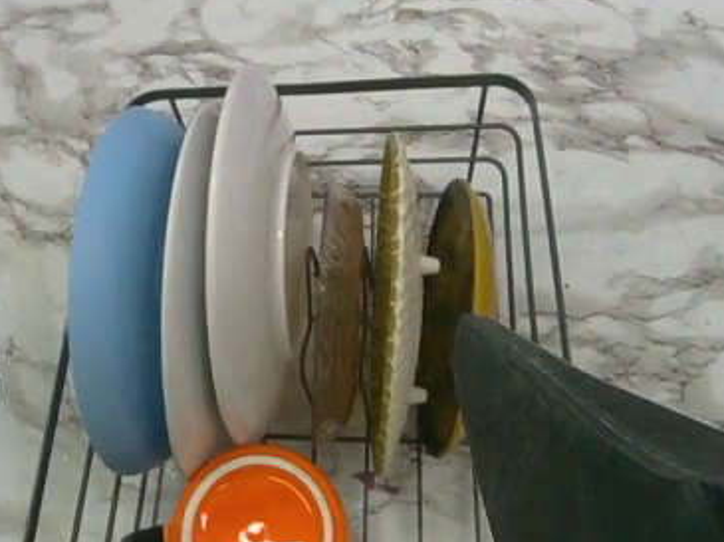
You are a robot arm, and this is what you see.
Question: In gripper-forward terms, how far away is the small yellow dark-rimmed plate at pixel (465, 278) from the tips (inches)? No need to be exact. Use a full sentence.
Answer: The forward offset of the small yellow dark-rimmed plate at pixel (465, 278) from the gripper's fingertips along the approach axis is 5 inches.

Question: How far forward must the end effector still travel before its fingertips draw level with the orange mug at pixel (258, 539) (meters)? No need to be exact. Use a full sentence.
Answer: The orange mug at pixel (258, 539) lies ahead of the gripper tips, along the gripper axis, by 0.04 meters.

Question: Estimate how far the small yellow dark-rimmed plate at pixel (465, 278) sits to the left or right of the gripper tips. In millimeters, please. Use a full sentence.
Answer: Measured left/right from the fingertips, the small yellow dark-rimmed plate at pixel (465, 278) sits 106 millimeters right.

